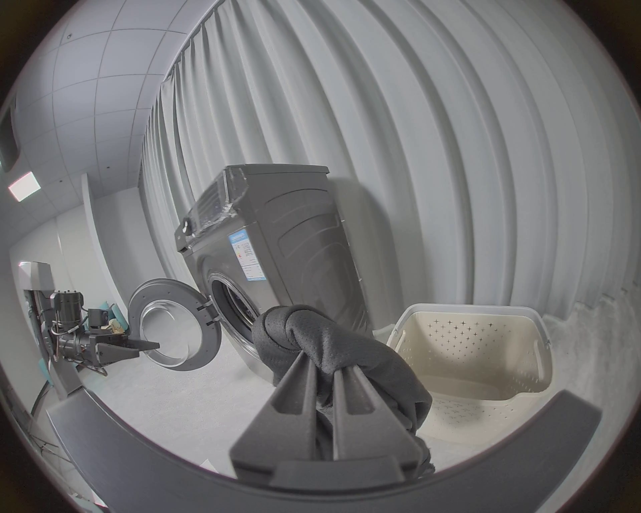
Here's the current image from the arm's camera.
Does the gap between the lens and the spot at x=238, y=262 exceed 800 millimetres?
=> no
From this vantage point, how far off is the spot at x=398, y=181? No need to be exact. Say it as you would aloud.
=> five hundred eighty-eight millimetres
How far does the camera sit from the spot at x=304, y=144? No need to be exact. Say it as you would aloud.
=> seven hundred fifteen millimetres
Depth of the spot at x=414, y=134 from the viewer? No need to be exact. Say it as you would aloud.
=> four hundred eighty-six millimetres
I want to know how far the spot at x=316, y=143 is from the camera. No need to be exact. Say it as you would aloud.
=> six hundred forty-six millimetres
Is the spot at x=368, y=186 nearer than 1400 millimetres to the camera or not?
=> yes
